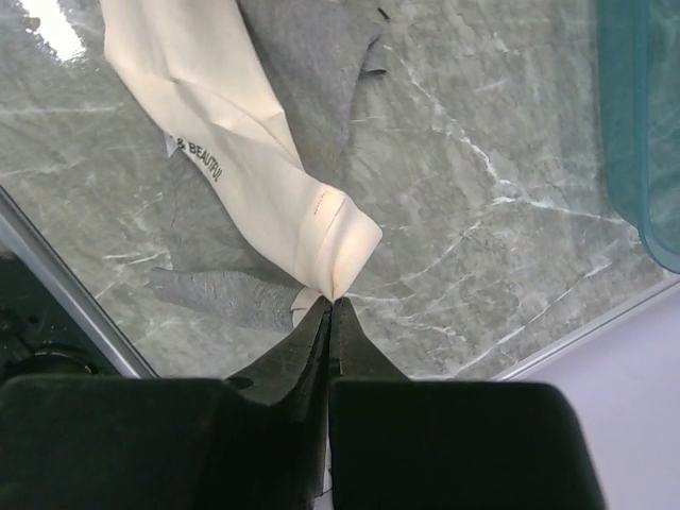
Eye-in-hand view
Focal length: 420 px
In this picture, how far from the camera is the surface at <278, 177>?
roughly 0.166 m

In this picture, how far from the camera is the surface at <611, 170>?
roughly 0.353 m

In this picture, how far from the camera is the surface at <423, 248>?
roughly 0.358 m

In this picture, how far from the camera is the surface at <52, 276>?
roughly 0.289 m

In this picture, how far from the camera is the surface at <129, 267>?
roughly 0.301 m

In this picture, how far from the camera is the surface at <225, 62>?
roughly 0.222 m

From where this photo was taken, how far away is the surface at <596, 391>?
roughly 0.446 m

